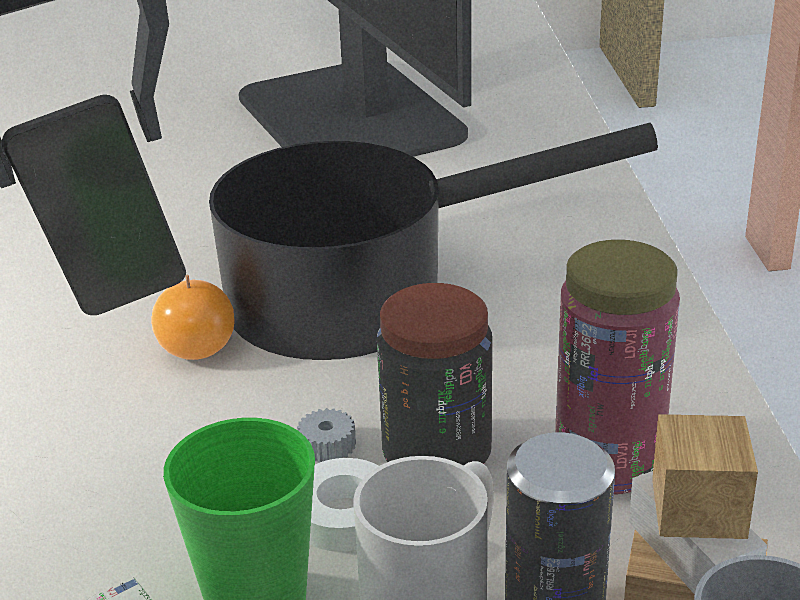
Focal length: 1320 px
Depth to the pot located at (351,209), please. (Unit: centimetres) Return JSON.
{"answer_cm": 107.7}
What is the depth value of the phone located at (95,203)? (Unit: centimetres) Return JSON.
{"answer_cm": 76.6}
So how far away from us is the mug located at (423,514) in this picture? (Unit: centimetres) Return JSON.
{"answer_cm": 72.3}
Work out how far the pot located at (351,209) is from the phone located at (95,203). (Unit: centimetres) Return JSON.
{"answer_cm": 34.0}
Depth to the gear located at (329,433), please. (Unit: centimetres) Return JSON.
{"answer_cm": 86.3}
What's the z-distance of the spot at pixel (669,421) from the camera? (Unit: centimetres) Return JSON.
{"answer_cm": 70.2}
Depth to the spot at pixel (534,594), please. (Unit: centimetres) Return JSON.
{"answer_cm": 66.7}
